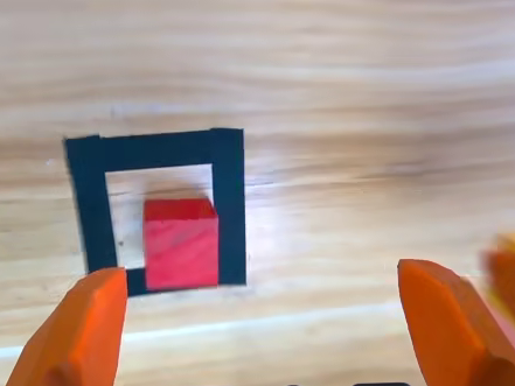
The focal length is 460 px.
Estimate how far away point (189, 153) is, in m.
0.27
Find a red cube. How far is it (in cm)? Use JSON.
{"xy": [180, 229], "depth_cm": 24.3}
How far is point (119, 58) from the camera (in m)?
0.25
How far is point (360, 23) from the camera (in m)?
0.26
